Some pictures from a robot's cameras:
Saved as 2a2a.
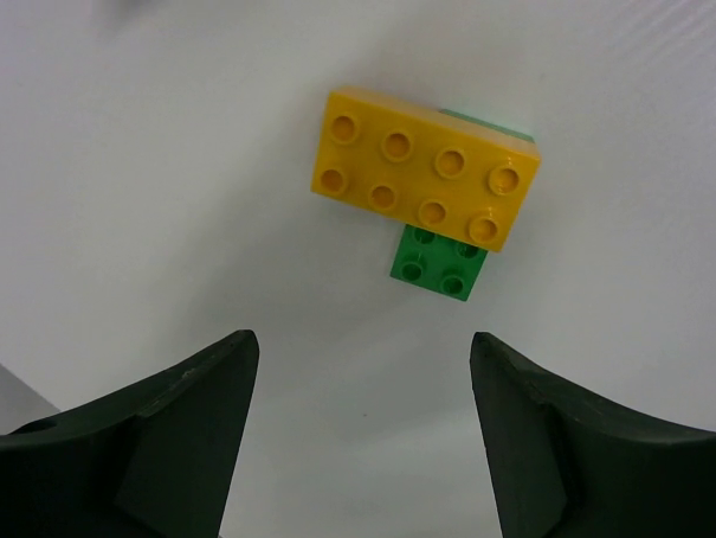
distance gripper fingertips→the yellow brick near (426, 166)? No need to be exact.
The Euclidean distance from the gripper fingertips to the yellow brick near (426, 166) is 6 centimetres.
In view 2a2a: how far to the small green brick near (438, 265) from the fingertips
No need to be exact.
The gap from the gripper tips to the small green brick near (438, 265) is around 4 centimetres.
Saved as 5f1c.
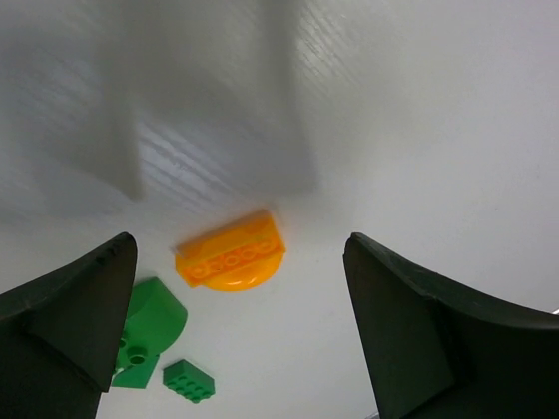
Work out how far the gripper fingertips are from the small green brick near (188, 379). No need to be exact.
From the end effector fingertips to the small green brick near (188, 379) it is 12 centimetres.
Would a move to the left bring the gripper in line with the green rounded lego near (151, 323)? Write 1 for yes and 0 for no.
1
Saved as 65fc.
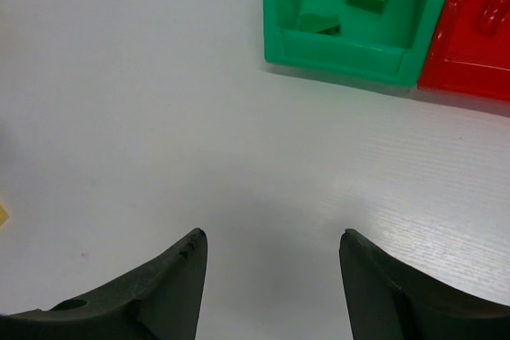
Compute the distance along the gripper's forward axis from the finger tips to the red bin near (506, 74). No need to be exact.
Depth-wise, along the approach, the red bin near (506, 74) lies in front of the fingers by 13 centimetres.
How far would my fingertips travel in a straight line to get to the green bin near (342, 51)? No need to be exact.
The green bin near (342, 51) is located 18 centimetres from the end effector's fingertips.
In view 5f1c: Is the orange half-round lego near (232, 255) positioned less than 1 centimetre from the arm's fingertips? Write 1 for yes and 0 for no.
0
